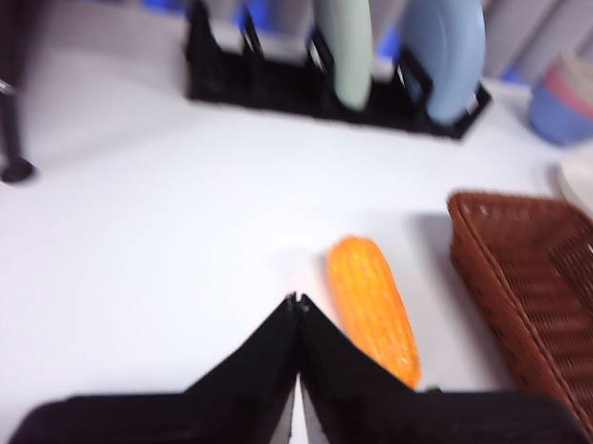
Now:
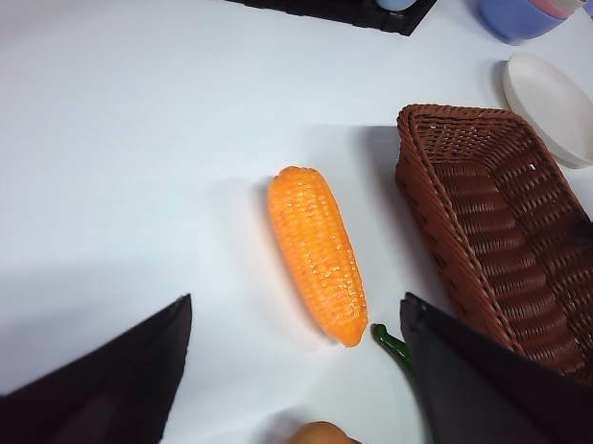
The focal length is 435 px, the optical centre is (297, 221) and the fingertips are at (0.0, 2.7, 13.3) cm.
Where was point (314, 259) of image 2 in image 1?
[368, 313]
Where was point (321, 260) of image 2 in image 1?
[375, 314]
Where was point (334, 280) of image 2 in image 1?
[387, 332]
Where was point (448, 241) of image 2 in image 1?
[502, 307]
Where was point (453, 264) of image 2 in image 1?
[511, 333]
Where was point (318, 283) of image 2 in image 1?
[371, 334]
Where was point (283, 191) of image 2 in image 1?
[340, 255]
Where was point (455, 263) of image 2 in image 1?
[513, 332]
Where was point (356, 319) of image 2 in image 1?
[409, 371]
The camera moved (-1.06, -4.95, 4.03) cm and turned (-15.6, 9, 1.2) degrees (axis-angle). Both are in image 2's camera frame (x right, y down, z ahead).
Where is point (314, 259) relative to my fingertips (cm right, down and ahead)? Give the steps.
Same point in image 1: (368, 313)
Lens distortion: small
Without the rotation = (368, 313) rotated by (15.6, -9, -1.2) degrees = (299, 192)
Shift in y = 192 - 259 = -67 px
Pixels from centre = 192 - 221 = -29 px
Depth = (focal length * move down - pixels from centre * move ahead) / shift = (435 * (-4.95) - (-29) * 4.03) / (-67) = (-2153.25 - (-116.87)) / (-67) = -2036.38 / (-67) = 30.4 cm
Right of the camera = (x - centre x) * depth / focal length = (314 - 297) * 30.4 / 435 = 1.2 cm
Down from the camera = (y - centre y) * depth / focal length = (259 - 221) * 30.4 / 435 = 2.7 cm
Offset = (right, down, depth) - fingertips = (1.2, 2.7, 30.4) - (0.0, 2.7, 13.3) = (1.2, 0.0, 17.1) cm
Would the fingertips close on that exact spot? no
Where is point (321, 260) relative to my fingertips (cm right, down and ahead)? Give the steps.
Same point in image 1: (375, 314)
Lens distortion: small
Without the rotation = (375, 314) rotated by (15.6, -9, -1.2) degrees = (305, 193)
Shift in y = 193 - 260 = -67 px
Pixels from centre = 193 - 221 = -28 px
Depth = (focal length * move down - pixels from centre * move ahead) / shift = (435 * (-4.95) - (-28) * 4.03) / (-67) = (-2153.25 - (-112.84)) / (-67) = -2040.41 / (-67) = 30.5 cm
Right of the camera = (x - centre x) * depth / focal length = (321 - 297) * 30.5 / 435 = 1.7 cm
Down from the camera = (y - centre y) * depth / focal length = (260 - 221) * 30.5 / 435 = 2.7 cm
Offset = (right, down, depth) - fingertips = (1.7, 2.7, 30.5) - (0.0, 2.7, 13.3) = (1.7, 0.0, 17.2) cm
Would the fingertips close on that exact spot? no
